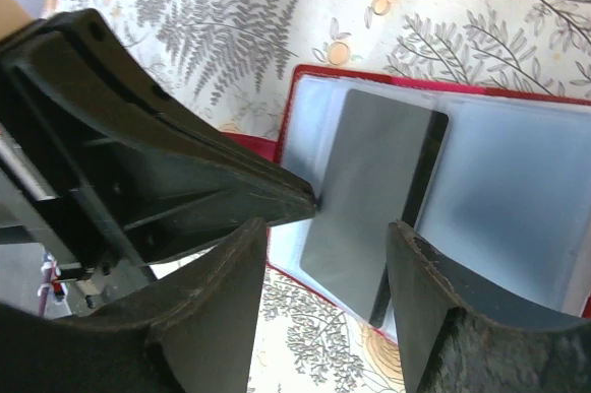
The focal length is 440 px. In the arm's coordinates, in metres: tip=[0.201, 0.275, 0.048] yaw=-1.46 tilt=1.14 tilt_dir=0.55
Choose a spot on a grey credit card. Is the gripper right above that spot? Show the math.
Grey credit card: pixel (391, 131)
Spot straight below the gripper: (379, 228)
Offset right in the image: about 0.006 m
Offset up in the image: about 0.038 m
Image right, in the arm's axes = (cos(yaw), sin(yaw)) = (cos(-1.46), sin(-1.46)) = (0.111, -0.994)
Image up, in the arm's axes = (-sin(yaw), cos(yaw)) = (0.994, 0.111)
Move = offset right * image right + offset up * image up = 0.006 * (0.111, -0.994) + 0.038 * (0.994, 0.111) = (0.038, -0.002) m
Target = tip + move = (0.201, 0.275) + (0.038, -0.002) = (0.239, 0.273) m
Distance to move = sqrt(0.038^2 + (-0.002)^2) = 0.038 m
Lined up (within 0.02 m)? 0.038 >= 0.02, so no
